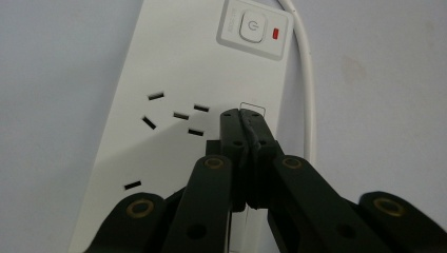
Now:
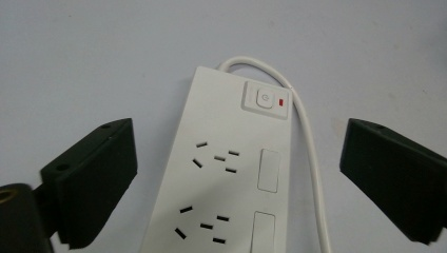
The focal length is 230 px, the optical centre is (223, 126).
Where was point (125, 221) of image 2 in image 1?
[65, 190]
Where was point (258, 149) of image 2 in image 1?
[236, 102]
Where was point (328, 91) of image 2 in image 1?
[345, 17]
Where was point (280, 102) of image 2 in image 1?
[275, 34]
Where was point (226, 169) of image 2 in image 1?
[189, 130]
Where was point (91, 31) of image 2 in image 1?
out of view
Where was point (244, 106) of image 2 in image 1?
[220, 39]
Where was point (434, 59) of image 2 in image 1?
out of view
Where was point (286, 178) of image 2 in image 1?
hidden
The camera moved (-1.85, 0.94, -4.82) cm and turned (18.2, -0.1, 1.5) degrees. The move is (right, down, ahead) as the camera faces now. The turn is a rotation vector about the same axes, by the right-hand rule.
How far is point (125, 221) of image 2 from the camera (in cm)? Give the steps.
Same point in image 1: (65, 190)
Lens distortion: small
Corrected for the turn = (65, 190) rotated by (-18.2, 0.1, -1.5) degrees = (43, 285)
Parallax in x = 43 − 125 = -82 px
Pixels from centre = 43 − 223 = -180 px
Depth = (focal length × move right − pixels from centre × move ahead) ÷ parallax = (230 × (-1.85) − (-180) × (-4.82)) ÷ (-82) = (-425.5 − 867.6) ÷ (-82) = -1293.1 ÷ (-82) = 15.8 cm
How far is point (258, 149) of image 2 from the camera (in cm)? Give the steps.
Same point in image 1: (236, 102)
Lens distortion: small
Corrected for the turn = (236, 102) rotated by (-18.2, 0.1, -1.5) degrees = (237, 176)
Parallax in y = 176 − 149 = 27 px
Pixels from centre = 176 − 126 = 50 px
Depth = (focal length × move down − pixels from centre × move ahead) ÷ parallax = (230 × 0.94 − 50 × (-4.82)) ÷ 27 = (216.2 − (-241)) ÷ 27 = 457.2 ÷ 27 = 16.9 cm
